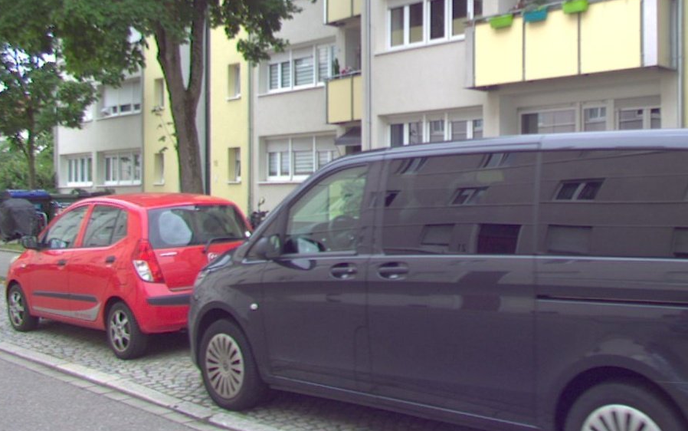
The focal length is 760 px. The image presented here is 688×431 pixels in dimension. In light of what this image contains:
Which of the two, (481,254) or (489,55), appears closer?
(481,254)

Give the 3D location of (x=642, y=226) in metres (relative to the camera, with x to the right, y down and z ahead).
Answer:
(1.41, 0.05, 3.47)

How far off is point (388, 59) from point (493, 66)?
3.67m

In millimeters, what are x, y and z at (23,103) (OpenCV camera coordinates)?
(-11294, -3913, 28648)

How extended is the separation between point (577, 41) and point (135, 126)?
72.4ft

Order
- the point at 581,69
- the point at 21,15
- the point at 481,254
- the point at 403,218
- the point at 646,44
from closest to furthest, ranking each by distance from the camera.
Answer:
the point at 481,254 → the point at 403,218 → the point at 646,44 → the point at 581,69 → the point at 21,15

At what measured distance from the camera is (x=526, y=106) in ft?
49.3

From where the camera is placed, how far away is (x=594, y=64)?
40.6ft

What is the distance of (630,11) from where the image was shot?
11.9m

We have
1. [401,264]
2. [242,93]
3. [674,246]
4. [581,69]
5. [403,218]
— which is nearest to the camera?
[674,246]

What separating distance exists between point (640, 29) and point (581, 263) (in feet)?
31.2

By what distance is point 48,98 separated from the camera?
31814mm

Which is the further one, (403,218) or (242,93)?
(242,93)

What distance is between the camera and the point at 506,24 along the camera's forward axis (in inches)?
536

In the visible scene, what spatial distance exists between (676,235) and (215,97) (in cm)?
2433

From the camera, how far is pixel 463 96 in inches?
609

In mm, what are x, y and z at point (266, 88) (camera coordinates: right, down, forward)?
(-2450, -4023, 25197)

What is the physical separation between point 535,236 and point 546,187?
33 cm

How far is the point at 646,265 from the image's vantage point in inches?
133

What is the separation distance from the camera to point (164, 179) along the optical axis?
2949 cm

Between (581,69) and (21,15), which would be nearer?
(581,69)

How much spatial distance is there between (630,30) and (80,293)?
898 cm

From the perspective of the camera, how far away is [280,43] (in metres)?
20.1
